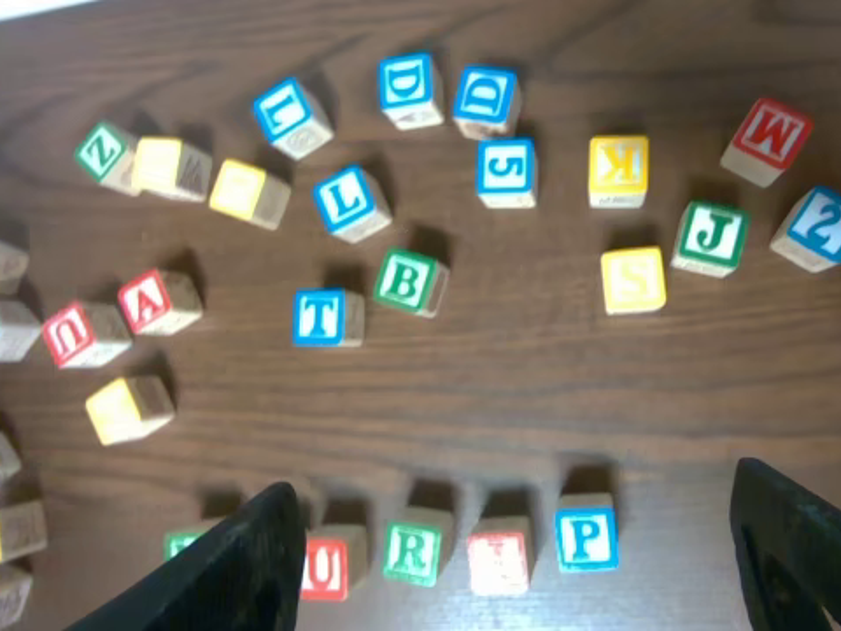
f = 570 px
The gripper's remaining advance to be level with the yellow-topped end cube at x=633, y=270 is 20.3 centimetres.
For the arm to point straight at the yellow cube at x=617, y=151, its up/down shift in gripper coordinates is 2.5 centimetres up.
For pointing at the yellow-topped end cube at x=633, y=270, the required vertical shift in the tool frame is down.
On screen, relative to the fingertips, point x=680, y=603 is lower.
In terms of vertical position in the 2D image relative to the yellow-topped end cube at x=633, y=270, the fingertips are further down.
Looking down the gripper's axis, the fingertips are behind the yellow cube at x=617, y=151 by 23.4 centimetres.
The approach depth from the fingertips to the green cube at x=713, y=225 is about 20.7 centimetres.
